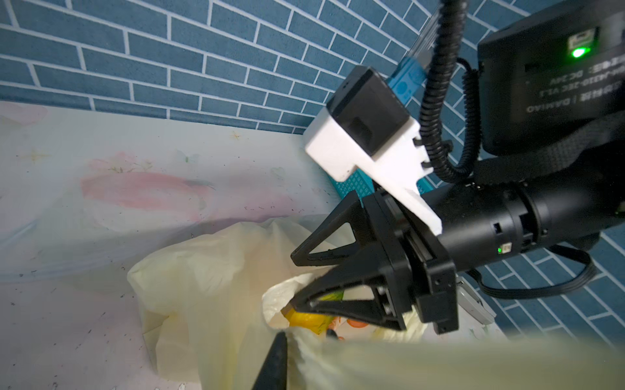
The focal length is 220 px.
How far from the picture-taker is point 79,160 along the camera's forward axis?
32.9 centimetres

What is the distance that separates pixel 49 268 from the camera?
245mm

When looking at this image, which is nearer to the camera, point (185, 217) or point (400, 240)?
point (400, 240)

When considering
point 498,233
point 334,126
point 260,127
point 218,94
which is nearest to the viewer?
point 334,126

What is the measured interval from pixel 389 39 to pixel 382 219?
2.286 feet

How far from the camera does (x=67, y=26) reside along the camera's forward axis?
327 mm

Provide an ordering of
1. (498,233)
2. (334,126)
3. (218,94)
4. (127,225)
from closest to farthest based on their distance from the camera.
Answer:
(334,126), (498,233), (127,225), (218,94)

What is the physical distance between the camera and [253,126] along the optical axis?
24.54 inches

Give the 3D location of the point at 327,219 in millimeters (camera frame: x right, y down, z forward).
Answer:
(17, 6, 164)

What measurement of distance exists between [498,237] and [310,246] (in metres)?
0.12

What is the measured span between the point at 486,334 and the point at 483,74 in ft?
2.05

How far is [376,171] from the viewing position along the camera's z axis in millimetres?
102

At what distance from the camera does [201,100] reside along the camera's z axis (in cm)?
50.2

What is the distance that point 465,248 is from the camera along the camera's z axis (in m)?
0.13

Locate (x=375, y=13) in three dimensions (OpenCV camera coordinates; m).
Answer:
(0.176, -0.463, 0.544)

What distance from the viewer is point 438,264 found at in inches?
4.40

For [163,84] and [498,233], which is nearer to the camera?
[498,233]

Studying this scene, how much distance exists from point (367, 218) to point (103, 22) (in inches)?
19.34

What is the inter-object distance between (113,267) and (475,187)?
37.8 centimetres

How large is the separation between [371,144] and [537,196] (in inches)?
3.91

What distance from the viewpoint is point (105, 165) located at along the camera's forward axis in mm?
343

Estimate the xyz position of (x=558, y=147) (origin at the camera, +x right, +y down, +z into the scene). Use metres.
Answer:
(0.119, -0.029, 0.103)

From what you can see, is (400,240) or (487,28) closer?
(400,240)
